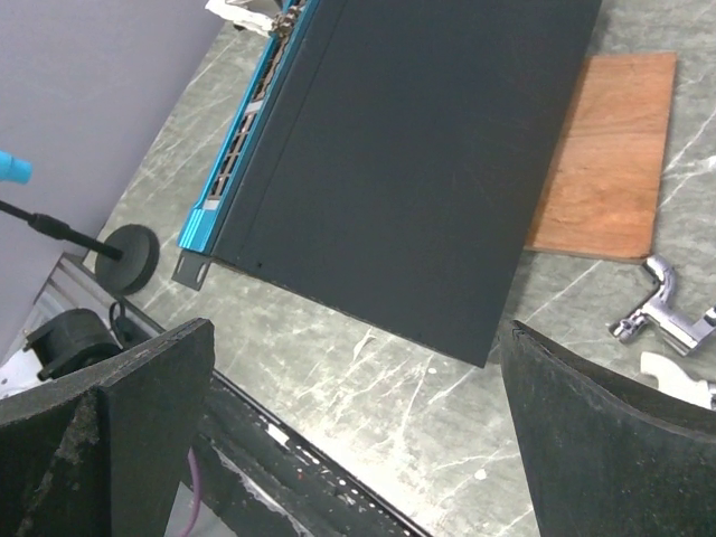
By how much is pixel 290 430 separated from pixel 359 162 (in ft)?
1.14

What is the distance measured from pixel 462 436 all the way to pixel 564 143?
0.31 meters

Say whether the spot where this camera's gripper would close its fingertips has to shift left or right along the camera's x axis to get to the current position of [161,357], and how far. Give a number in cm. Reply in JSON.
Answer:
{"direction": "left", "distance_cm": 4.5}

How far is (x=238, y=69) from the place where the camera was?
762 millimetres

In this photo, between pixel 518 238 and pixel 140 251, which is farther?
pixel 140 251

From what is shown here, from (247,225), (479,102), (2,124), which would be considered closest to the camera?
(247,225)

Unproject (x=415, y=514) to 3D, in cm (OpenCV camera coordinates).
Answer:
(5.6, 23.6, 46.4)

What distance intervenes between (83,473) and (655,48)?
1.984 ft

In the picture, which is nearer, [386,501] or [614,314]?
[614,314]

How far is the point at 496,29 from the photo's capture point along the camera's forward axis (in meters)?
0.39

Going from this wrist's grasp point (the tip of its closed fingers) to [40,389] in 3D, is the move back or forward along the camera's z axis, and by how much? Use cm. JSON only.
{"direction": "back", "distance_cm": 5.7}

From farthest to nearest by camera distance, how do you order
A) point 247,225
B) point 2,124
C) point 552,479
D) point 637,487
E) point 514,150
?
point 2,124 > point 514,150 > point 247,225 > point 552,479 > point 637,487

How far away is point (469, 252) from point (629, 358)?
0.17 metres

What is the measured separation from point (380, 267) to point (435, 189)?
0.08m

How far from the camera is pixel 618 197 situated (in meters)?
0.46

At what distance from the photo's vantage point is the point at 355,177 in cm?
32.2

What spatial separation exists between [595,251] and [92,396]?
1.495 ft

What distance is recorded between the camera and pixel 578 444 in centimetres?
8.8

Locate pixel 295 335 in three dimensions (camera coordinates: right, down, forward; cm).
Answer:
(-7.3, 7.8, 57.8)

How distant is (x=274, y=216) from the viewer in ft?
0.94

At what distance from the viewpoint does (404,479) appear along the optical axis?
0.48 m

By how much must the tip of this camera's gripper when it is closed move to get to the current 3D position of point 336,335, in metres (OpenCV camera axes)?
(-0.023, 0.058, 0.406)

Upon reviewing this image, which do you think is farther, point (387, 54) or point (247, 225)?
point (387, 54)

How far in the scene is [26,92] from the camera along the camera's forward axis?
67.4cm

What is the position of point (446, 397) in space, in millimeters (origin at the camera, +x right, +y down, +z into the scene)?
(89, 129, 483)

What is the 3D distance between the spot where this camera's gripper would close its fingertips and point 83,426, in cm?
8.0

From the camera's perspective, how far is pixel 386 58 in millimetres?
325
